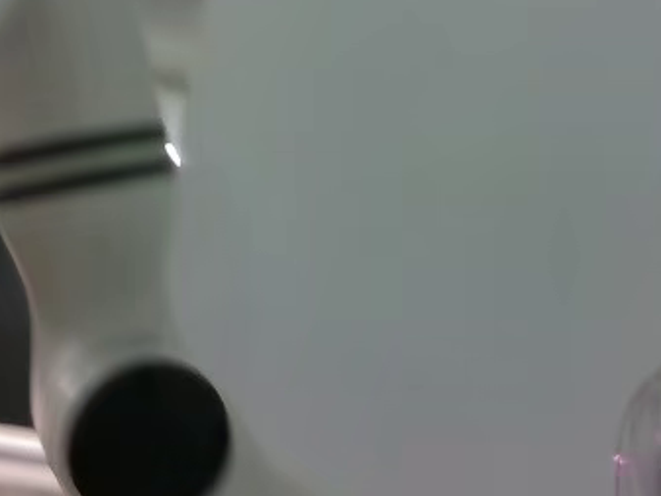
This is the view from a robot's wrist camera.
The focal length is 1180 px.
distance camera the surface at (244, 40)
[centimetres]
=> The camera is 81.2 cm from the surface at (244, 40).
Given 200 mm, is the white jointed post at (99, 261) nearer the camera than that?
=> Nope.
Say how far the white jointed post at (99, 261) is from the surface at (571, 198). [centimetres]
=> Somewhere around 40.1 cm.
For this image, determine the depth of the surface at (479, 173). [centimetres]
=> The surface at (479, 173) sits about 78.3 cm away.
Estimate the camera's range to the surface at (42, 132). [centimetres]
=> 44.5 cm or so.
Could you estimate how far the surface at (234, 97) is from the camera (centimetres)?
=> Depth: 81.1 cm.
